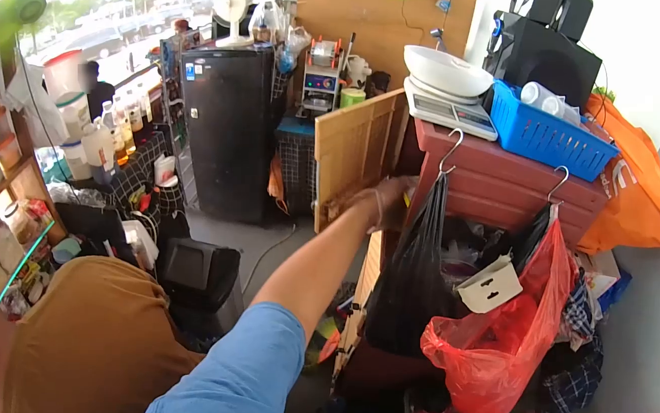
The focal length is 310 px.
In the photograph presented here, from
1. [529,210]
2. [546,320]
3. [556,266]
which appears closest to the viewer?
[546,320]

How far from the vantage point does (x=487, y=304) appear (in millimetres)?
408

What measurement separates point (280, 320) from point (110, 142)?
87.2cm

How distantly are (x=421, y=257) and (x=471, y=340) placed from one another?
0.17 metres

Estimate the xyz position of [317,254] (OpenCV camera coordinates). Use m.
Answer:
(-0.018, 0.069, 0.445)

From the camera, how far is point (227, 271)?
1.32 m

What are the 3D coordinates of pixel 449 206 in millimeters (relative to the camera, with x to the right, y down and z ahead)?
(195, -3, 483)

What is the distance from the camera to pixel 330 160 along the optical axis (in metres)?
0.56

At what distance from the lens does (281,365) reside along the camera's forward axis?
288mm

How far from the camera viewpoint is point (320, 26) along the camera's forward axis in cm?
186.5

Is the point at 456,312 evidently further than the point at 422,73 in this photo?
No

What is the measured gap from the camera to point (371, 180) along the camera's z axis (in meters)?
0.76

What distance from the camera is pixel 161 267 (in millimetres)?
1222

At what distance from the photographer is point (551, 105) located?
0.41 m

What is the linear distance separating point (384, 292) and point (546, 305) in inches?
10.77

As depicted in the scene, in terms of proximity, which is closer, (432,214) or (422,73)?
(432,214)

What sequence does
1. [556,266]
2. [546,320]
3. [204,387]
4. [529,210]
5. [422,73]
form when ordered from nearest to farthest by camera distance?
[204,387] → [546,320] → [556,266] → [529,210] → [422,73]

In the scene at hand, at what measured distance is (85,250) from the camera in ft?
2.56

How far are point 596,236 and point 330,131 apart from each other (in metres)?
0.63

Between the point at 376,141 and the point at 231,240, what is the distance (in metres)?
1.91

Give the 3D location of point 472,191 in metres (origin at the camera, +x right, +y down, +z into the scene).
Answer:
(0.229, -0.029, 0.466)

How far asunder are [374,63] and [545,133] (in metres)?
1.88

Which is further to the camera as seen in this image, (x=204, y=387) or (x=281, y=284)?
(x=281, y=284)
